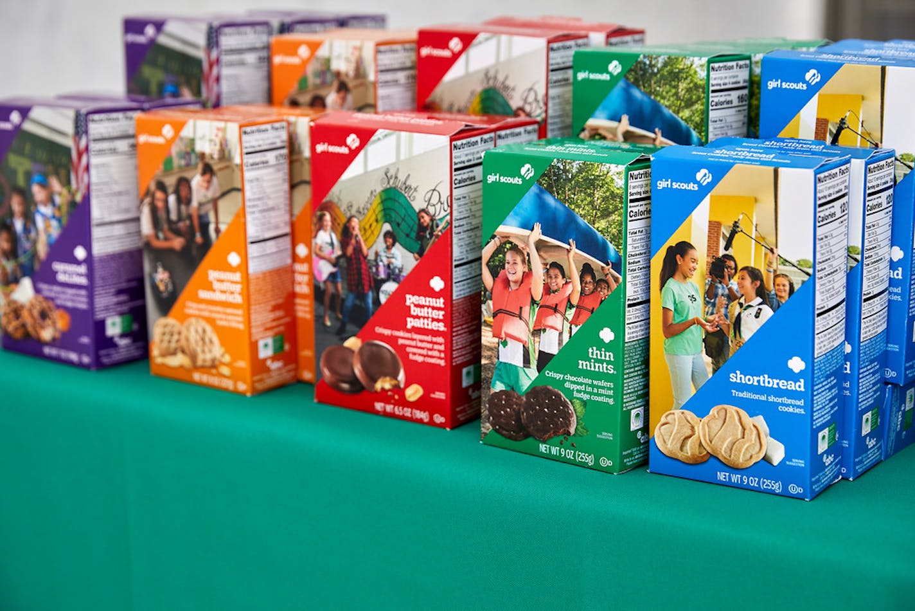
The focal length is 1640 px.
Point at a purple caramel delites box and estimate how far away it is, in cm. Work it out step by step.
Pixel: (198, 58)
Edges: (125, 51), (268, 64)
Size in pixels = sqrt((268 - 125)^2 + (64 - 51)^2) = 144 px
Real size ≈ 11.3 cm
Distance from the camera = focal length * real size / size in pixels = 1640 * 11.3 / 144 = 128.7 cm
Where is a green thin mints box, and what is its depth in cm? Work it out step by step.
Pixel: (567, 300)
Edges: (563, 138), (572, 462)
Size in pixels = sqrt((572 - 563)^2 + (462 - 138)^2) = 324 px
Real size ≈ 19.4 cm
Distance from the camera = focal length * real size / size in pixels = 1640 * 19.4 / 324 = 98.2 cm
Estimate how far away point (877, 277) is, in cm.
95.6
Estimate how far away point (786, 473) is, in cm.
92.9
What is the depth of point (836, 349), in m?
0.928
